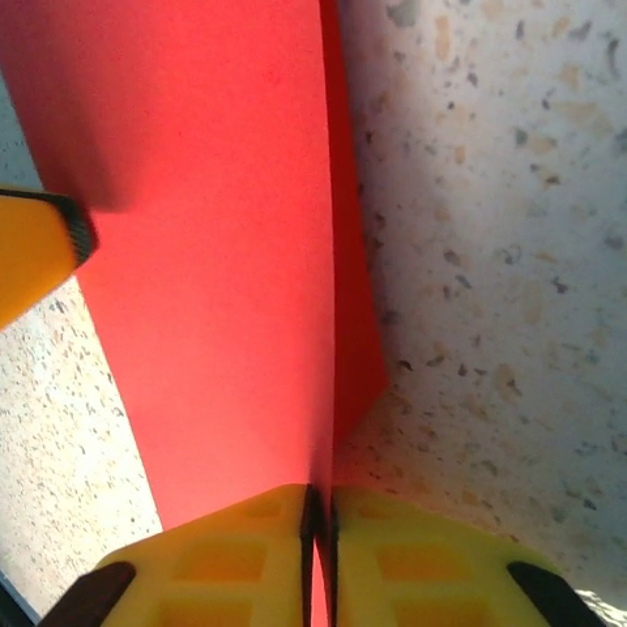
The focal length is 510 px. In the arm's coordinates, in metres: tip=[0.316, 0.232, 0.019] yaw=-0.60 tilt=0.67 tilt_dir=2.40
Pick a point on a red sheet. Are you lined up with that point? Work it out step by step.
Red sheet: at (179, 116)
Where the gripper would land if it went straight down: (352, 476)
Gap right in the picture: about -0.035 m
Gap up in the picture: about 0.067 m
Picture right, in the arm's axes = (cos(yaw), sin(yaw)) = (cos(-0.60), sin(-0.60)) = (0.825, -0.565)
Picture up, in the arm's axes = (-sin(yaw), cos(yaw)) = (0.565, 0.825)
Move = gap right * picture right + gap up * picture up = -0.035 * (0.825, -0.565) + 0.067 * (0.565, 0.825) = (0.009, 0.075) m
New position = tip + move = (0.316, 0.232) + (0.009, 0.075) = (0.325, 0.307) m
Distance to move = sqrt(0.009^2 + 0.075^2) = 0.076 m
Lined up (within 0.02 m)? 0.076 >= 0.02, so no
